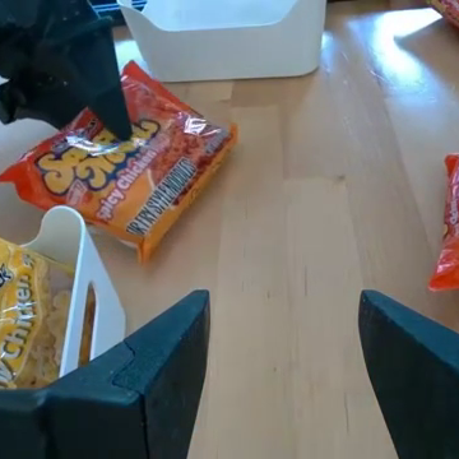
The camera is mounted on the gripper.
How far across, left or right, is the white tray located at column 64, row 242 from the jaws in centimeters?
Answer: I'd say 11.1 cm left.
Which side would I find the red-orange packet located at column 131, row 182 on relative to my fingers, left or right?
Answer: left
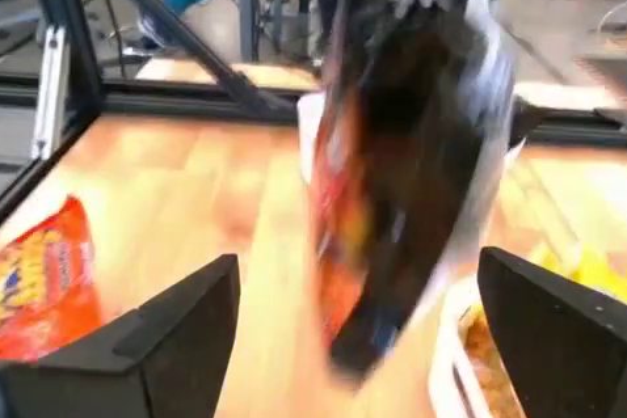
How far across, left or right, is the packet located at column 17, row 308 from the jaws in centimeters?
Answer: I'd say 18.7 cm left.
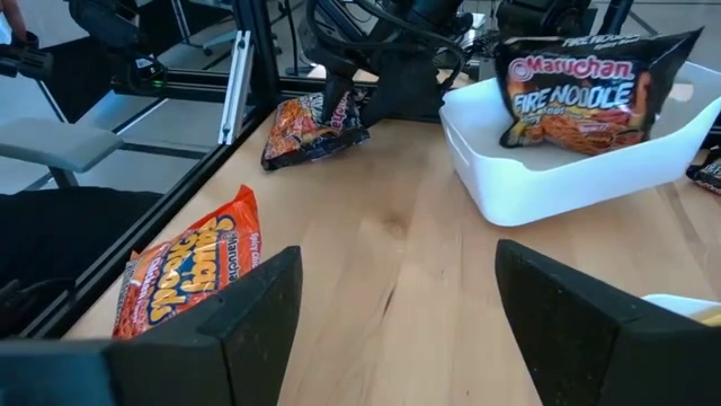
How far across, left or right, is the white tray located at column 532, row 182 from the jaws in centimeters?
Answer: I'd say 12.3 cm right.
